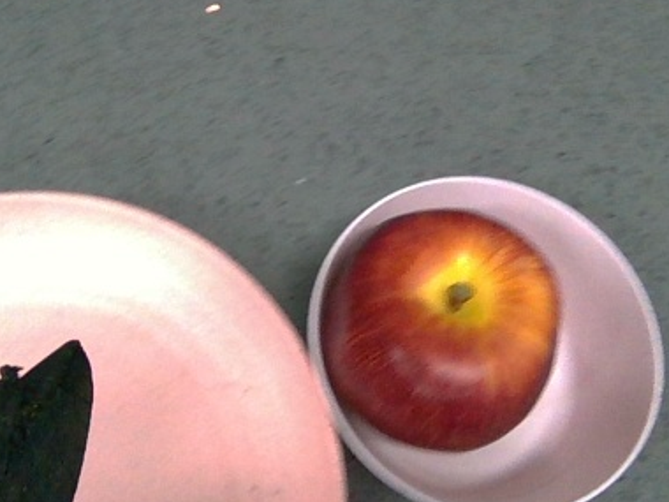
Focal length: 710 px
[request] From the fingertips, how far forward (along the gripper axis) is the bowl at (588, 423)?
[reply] 10.3 cm
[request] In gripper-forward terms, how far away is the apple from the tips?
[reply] 9.6 cm
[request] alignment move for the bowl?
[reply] Right 8.9 cm; down 11.3 cm
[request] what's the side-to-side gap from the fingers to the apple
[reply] Right 3.0 cm
